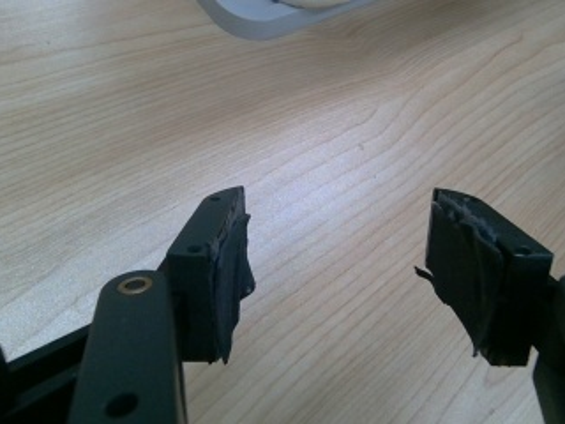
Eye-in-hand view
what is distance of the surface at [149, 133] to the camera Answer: ~16.4 cm
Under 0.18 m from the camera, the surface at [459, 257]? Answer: yes
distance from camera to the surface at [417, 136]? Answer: ~20.1 cm
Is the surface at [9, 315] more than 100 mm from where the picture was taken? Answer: yes
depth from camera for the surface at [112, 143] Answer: ~15.8 cm
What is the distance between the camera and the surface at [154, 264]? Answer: ~14.3 cm
